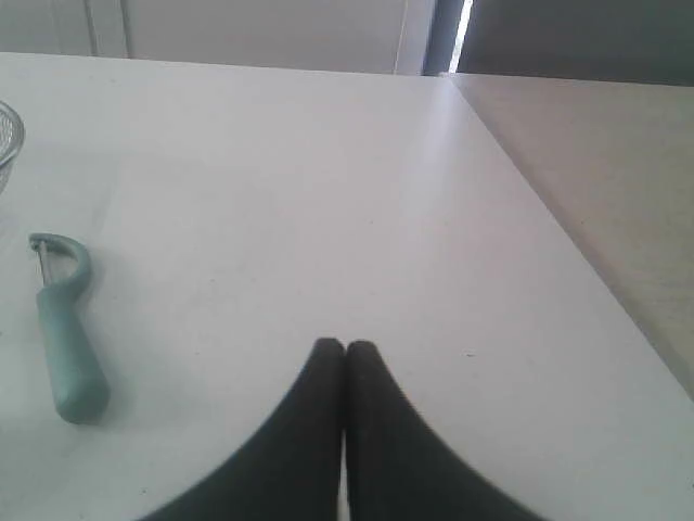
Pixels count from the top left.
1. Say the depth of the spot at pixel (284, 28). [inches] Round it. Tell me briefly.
Approximately 35 inches.
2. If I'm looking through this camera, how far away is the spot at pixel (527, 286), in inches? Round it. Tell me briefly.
It's roughly 15 inches from the lens.
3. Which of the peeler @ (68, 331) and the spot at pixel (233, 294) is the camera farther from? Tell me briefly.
It's the spot at pixel (233, 294).
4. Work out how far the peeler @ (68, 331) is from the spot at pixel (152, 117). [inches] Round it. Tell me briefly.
About 13 inches.
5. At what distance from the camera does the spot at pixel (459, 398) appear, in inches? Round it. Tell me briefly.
The spot at pixel (459, 398) sits about 12 inches away.
